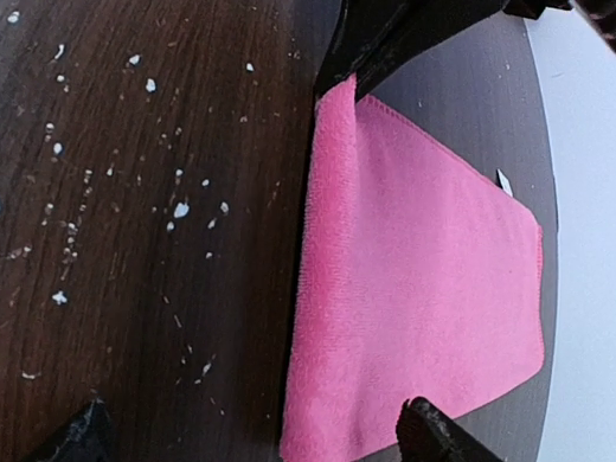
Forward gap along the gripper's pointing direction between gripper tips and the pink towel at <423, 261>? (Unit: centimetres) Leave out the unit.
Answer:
9.8
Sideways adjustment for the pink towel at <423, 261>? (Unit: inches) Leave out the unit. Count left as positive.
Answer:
-3.3
